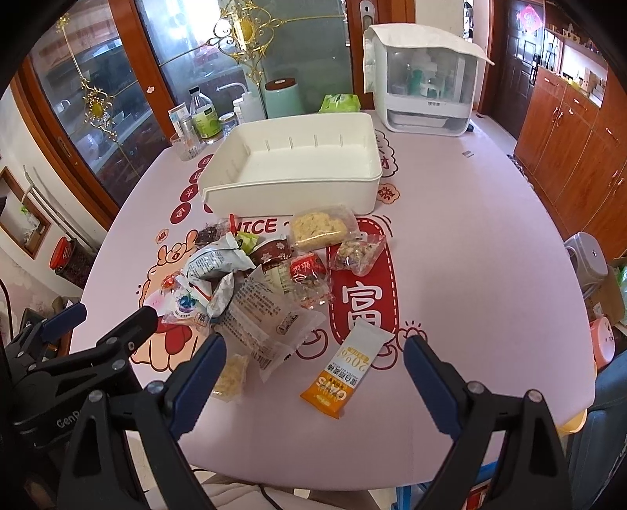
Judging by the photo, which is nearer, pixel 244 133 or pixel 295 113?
pixel 244 133

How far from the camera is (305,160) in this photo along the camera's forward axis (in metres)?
0.485

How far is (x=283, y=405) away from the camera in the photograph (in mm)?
257

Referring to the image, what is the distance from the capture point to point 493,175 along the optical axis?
16.19 inches

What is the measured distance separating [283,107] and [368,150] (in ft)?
0.938

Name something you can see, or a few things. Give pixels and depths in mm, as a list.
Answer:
- bin [298, 169]: 472 mm

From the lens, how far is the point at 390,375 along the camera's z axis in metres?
0.260

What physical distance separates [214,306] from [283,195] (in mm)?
194

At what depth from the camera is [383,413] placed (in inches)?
9.36

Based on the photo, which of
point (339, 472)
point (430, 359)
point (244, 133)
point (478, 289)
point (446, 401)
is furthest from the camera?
point (244, 133)

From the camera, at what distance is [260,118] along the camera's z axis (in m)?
0.578

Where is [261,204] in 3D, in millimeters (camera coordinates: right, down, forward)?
(-87, -108, 380)

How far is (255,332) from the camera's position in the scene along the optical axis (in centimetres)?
26.1

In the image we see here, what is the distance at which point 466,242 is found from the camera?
0.337 m

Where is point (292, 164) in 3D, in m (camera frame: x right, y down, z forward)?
(-0.048, -0.228, 0.483)

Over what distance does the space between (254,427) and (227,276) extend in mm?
197

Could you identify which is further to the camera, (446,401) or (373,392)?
(373,392)

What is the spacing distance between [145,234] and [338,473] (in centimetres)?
58.6
